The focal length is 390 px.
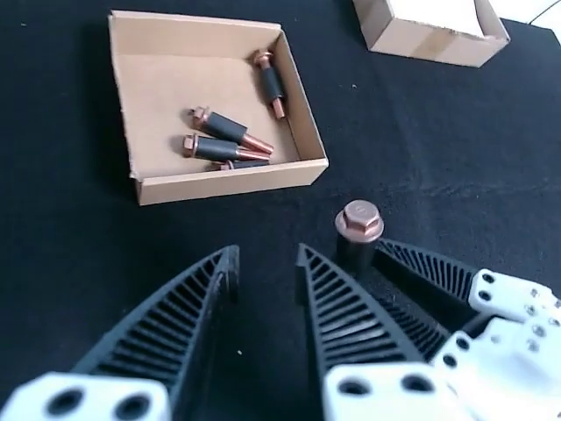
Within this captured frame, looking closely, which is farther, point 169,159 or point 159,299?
point 169,159

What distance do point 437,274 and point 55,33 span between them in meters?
0.395

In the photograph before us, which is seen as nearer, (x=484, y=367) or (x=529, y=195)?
(x=484, y=367)

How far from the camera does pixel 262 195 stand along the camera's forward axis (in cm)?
34.6

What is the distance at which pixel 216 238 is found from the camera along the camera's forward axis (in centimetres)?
31.3

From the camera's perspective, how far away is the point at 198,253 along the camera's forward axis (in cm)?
30.2

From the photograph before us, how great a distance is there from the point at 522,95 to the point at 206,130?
46.6 cm

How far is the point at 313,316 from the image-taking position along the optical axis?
99mm

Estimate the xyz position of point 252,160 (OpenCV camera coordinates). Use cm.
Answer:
(-2.5, -4.2, 35.2)

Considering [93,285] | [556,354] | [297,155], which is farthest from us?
[297,155]

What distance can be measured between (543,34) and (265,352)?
74.2 cm

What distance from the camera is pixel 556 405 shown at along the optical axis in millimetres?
138

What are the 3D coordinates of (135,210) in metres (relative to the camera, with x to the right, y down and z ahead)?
(-0.112, 0.002, 0.306)

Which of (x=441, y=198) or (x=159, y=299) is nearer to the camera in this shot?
(x=159, y=299)

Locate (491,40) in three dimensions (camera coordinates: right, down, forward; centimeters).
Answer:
(27.7, -22.0, 52.2)

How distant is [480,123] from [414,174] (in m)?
0.156

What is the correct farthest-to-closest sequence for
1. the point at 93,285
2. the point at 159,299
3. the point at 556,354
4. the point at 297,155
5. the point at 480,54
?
the point at 480,54
the point at 297,155
the point at 93,285
the point at 556,354
the point at 159,299

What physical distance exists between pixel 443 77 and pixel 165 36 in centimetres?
35.7

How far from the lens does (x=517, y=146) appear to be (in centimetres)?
49.3

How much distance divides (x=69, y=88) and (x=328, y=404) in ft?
1.197

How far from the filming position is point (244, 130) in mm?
355

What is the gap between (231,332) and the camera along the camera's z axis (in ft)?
0.923

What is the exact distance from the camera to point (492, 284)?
181mm
